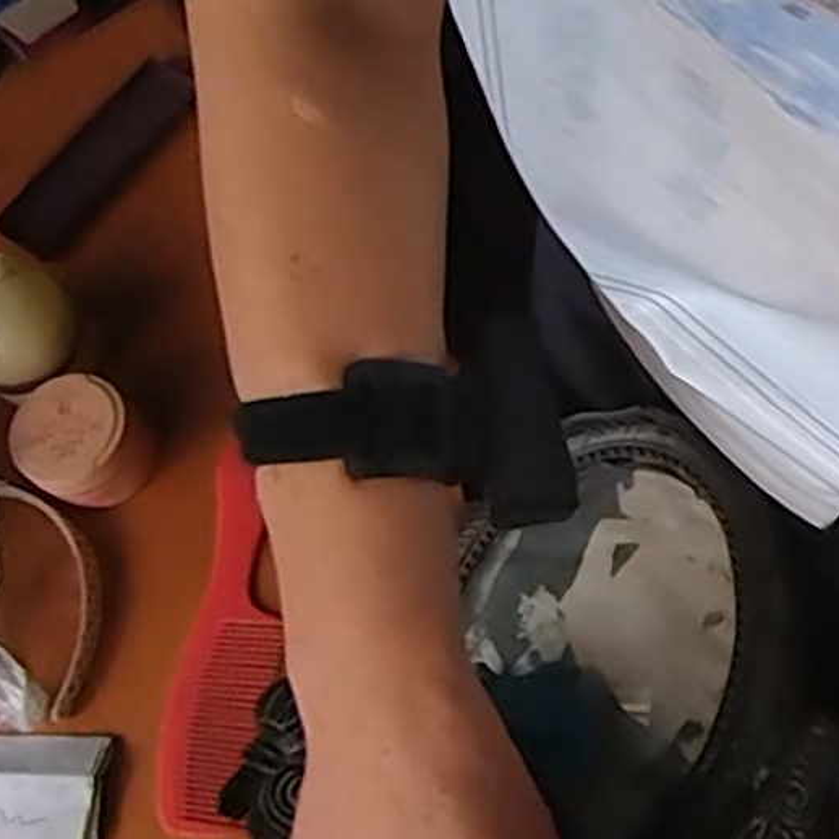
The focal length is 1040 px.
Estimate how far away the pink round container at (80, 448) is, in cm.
57.0
